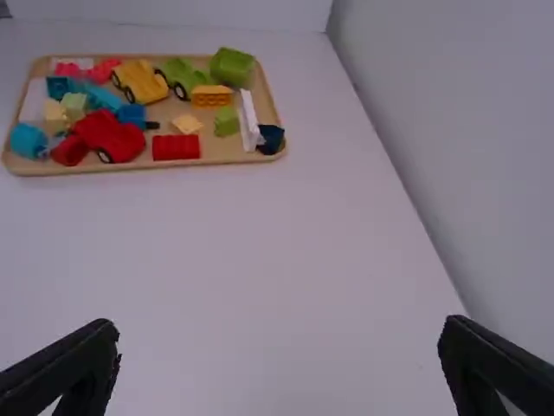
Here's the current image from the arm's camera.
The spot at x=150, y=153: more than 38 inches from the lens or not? No
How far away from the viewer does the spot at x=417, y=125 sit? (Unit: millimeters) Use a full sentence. In this image, the depth of the spot at x=417, y=125 is roughly 518 millimeters.
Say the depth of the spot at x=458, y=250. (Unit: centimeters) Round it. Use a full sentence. Seen from the camera, the spot at x=458, y=250 lies at a depth of 45 centimeters.
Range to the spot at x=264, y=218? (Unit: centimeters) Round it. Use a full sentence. In this image, the depth of the spot at x=264, y=218 is roughly 44 centimeters.
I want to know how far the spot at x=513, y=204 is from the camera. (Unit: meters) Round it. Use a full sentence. The spot at x=513, y=204 is at a depth of 0.37 meters.
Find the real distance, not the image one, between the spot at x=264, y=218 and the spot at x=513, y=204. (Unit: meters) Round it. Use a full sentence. The Euclidean distance from the spot at x=264, y=218 to the spot at x=513, y=204 measures 0.29 meters.
